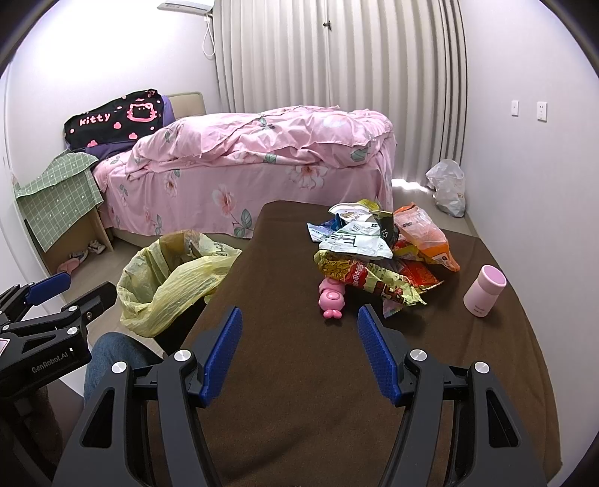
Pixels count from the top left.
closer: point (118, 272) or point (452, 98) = point (118, 272)
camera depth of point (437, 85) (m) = 1.44
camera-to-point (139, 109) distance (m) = 1.39
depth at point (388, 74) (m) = 1.59
